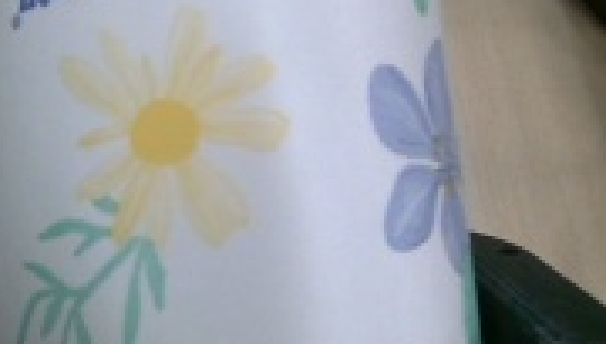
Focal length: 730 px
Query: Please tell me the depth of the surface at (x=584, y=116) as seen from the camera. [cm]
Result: 18.5
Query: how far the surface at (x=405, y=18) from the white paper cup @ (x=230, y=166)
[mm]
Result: 21
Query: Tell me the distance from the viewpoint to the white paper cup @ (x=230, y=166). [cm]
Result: 5.4
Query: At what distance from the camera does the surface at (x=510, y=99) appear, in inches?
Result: 7.2
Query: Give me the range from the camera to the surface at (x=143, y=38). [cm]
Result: 5.5
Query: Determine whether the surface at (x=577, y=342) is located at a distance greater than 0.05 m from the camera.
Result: Yes.
